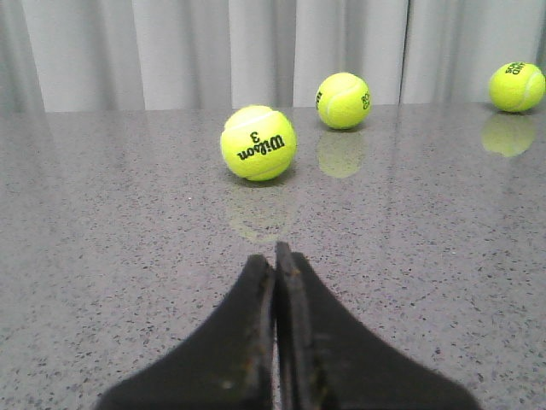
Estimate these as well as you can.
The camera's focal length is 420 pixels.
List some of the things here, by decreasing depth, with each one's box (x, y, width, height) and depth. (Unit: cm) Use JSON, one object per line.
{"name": "yellow tennis ball", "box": [489, 62, 57, 51], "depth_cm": 54.7}
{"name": "yellow tennis ball", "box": [316, 73, 55, 56], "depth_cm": 50.3}
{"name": "yellow tennis ball", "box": [220, 105, 77, 76], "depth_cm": 36.6}

